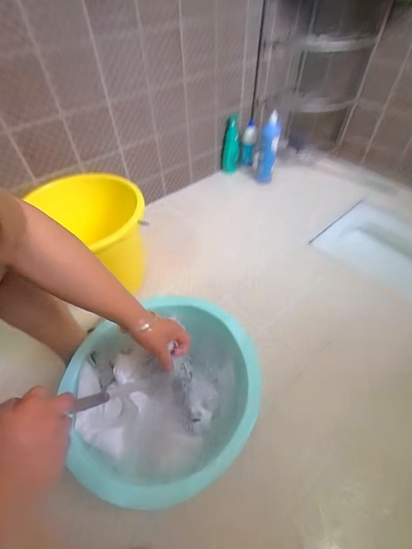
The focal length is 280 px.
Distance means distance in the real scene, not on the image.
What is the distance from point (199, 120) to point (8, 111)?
62.7cm

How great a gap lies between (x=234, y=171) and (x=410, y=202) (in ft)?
2.415

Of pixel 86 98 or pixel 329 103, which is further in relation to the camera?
pixel 329 103

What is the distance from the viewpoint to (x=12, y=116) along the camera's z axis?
78.8 centimetres

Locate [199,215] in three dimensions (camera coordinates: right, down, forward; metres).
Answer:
(-0.028, -0.239, 1.128)

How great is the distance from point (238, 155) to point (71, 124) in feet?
2.289

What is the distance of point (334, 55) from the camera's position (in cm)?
103.8

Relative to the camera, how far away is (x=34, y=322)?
1.721 feet

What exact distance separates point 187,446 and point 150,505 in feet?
0.324

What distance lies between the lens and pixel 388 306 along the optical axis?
1124 millimetres

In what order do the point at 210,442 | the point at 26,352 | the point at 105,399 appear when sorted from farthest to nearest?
the point at 26,352
the point at 210,442
the point at 105,399

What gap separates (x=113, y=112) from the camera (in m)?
0.925

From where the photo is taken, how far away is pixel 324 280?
3.606ft

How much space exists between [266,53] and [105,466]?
1367mm

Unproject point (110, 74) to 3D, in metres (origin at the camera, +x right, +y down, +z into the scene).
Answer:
(-0.285, -0.600, 0.835)

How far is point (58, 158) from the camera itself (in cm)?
88.9

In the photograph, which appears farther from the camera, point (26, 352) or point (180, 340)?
point (26, 352)

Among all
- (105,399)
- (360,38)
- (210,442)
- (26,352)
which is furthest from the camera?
(360,38)

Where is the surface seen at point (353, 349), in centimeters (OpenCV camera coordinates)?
(64.4, 32.7, 121.9)

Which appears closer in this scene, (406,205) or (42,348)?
(42,348)

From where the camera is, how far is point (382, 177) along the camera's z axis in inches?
49.85

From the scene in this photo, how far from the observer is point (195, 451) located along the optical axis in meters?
0.493

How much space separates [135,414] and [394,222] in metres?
1.176
